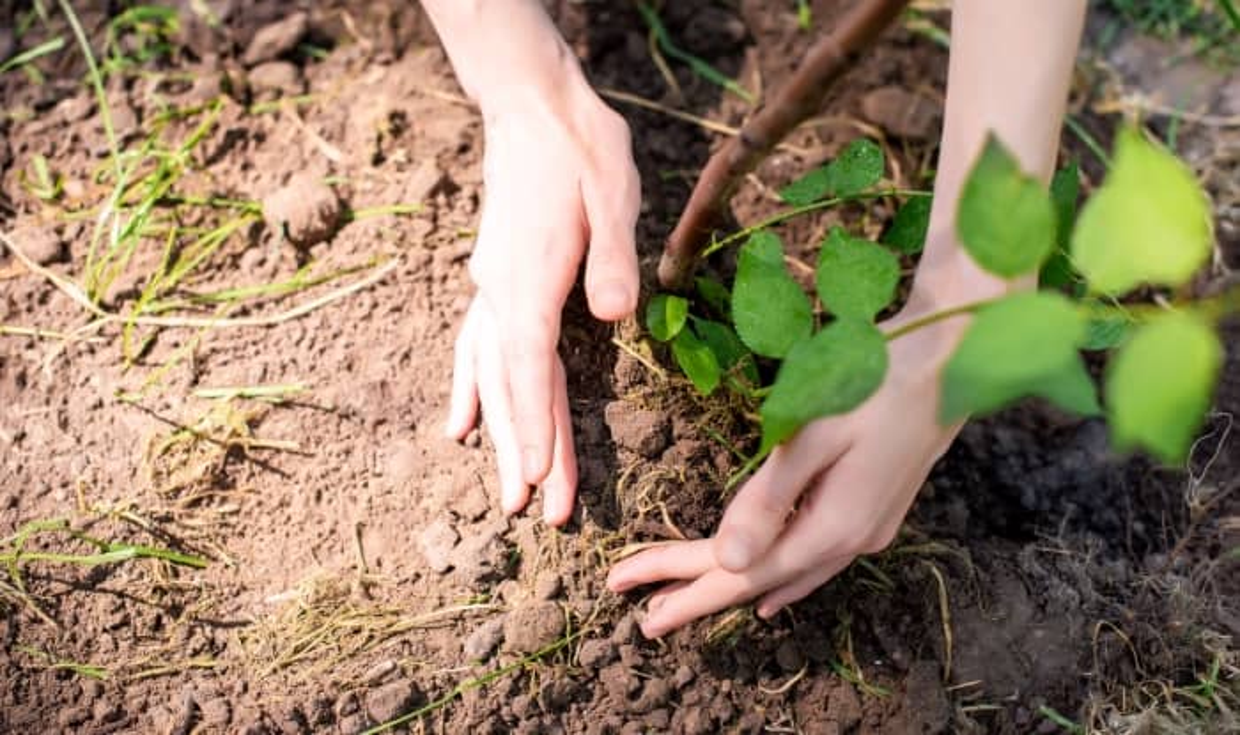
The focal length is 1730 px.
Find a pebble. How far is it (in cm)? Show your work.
Pixel: (303, 211)
Edge pixels: (263, 206), (339, 215)
Span in the image = sqrt((339 - 263)^2 + (215 - 206)^2) = 77 px
True span: about 2.8 cm
Depth = focal length * true span / span in the image = 1730 * 2.8 / 77 = 62.9 cm
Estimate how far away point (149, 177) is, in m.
0.65
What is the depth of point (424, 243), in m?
0.63
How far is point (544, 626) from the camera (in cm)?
56.8
